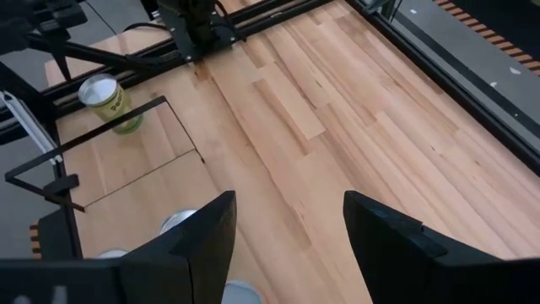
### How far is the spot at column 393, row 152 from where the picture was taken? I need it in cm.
About 49.2 cm.

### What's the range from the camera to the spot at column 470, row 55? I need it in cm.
Close to 170.7 cm.

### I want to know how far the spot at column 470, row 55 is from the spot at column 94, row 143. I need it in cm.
I'd say 209.0 cm.

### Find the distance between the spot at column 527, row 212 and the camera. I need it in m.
Roughly 0.433 m.

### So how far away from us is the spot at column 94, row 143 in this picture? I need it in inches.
It's roughly 21.4 in from the lens.

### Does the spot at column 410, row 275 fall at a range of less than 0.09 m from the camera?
Yes.

